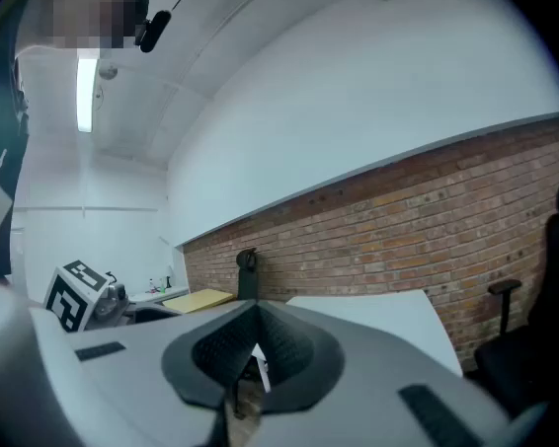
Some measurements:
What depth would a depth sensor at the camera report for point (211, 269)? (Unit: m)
Roughly 1.58 m
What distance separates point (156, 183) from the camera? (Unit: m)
Roughly 2.04 m
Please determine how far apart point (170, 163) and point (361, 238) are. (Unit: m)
Roughly 2.93 m
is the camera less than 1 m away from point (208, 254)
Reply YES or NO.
NO
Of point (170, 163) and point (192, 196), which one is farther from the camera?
Point (170, 163)
